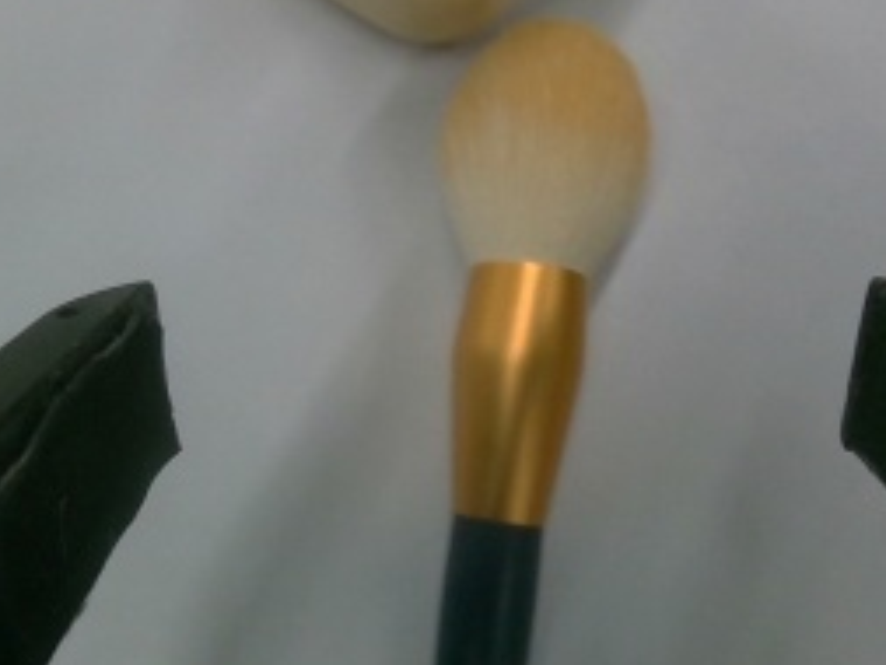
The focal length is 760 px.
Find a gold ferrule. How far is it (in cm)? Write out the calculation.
Position in the image: (516, 355)
Opposite edges: (500, 519), (528, 265)
Span in pixels = √((528 - 500)² + (519 - 265)²) = 256 px
True span ≈ 4.4 cm
Distance = focal length · true span / span in pixels = 760 · 4.4 / 256 = 13.1 cm
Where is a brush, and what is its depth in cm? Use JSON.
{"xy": [548, 117], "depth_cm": 13.3}
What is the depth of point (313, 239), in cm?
16.5
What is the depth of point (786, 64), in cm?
17.7
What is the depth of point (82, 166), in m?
0.17
